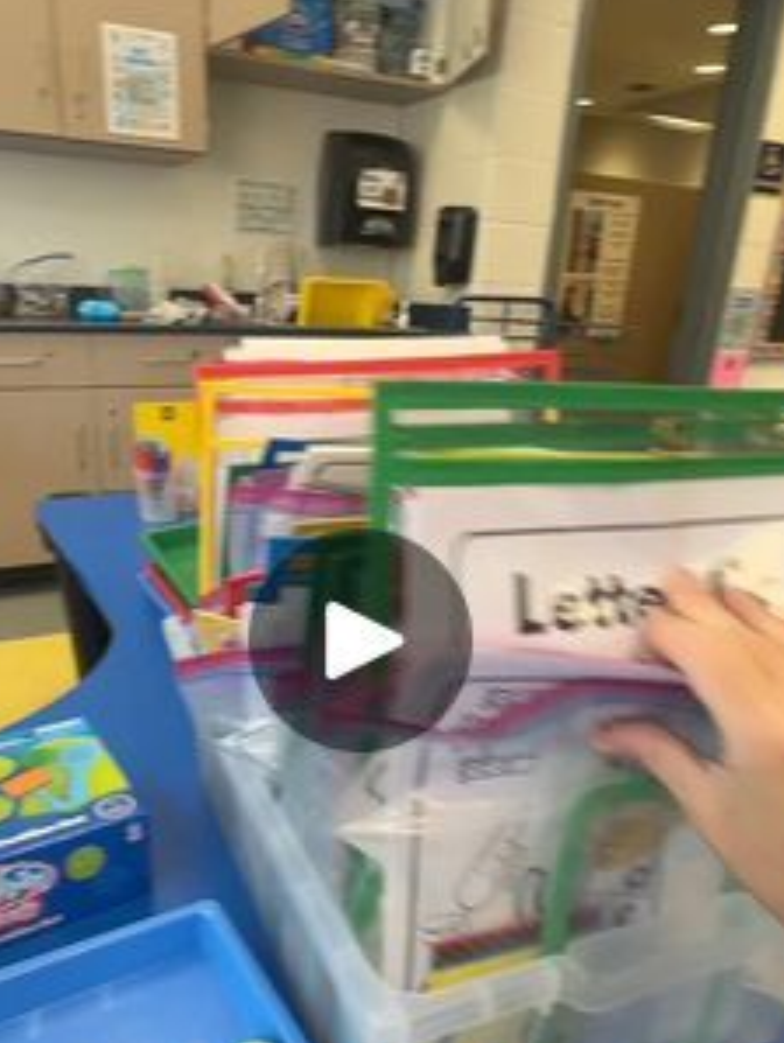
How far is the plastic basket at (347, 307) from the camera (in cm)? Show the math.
Opposite edges: (296, 302), (398, 307)
True size ≈ 32.1 cm
Size in the image = √((398 - 296)² + (307 - 302)²) = 102 px
Focal length ≈ 850 px
Distance from the camera = focal length · true size / size in the image = 850 · 32.1 / 102 = 267.5 cm
